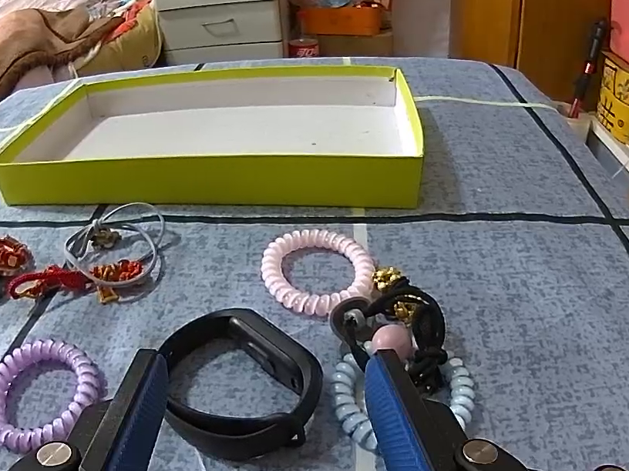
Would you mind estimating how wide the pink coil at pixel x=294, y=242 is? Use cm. ~4.9 cm
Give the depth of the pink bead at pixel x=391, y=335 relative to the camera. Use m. ~0.163 m
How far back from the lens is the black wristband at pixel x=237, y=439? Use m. ~0.140 m
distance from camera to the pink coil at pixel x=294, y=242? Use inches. ~9.0 in
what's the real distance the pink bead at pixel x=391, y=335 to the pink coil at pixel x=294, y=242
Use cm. ~8.0 cm
